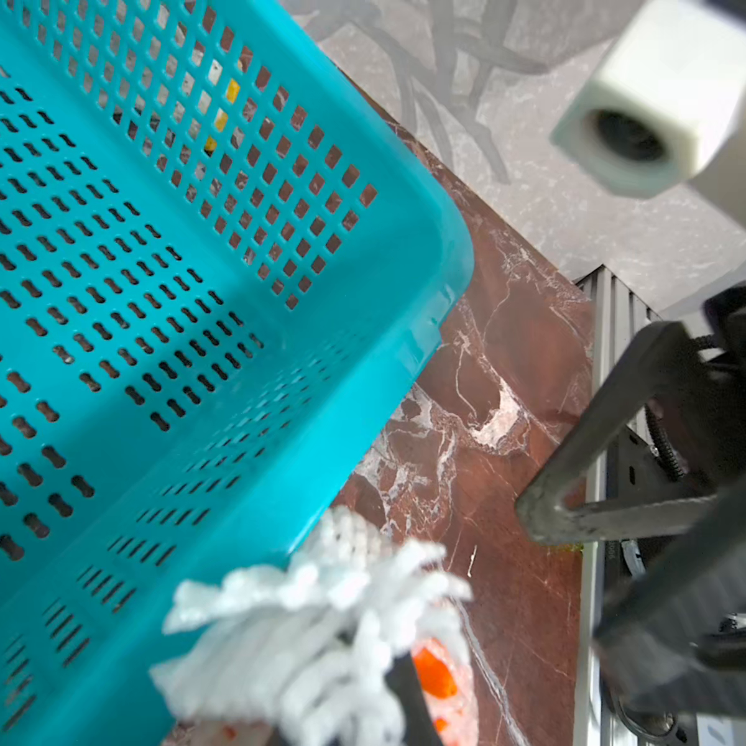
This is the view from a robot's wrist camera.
[request] teleop check: sideways distance from claw to the blue basket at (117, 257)? Use a full sentence.
[reply] The left/right displacement of the blue basket relative to the tool tip is 11.6 cm left.
[request] I need the approach-axis distance from the fingertips to the blue basket. Use a full sentence.
[reply] The axial distance from the jaws to the blue basket is 14.2 cm.
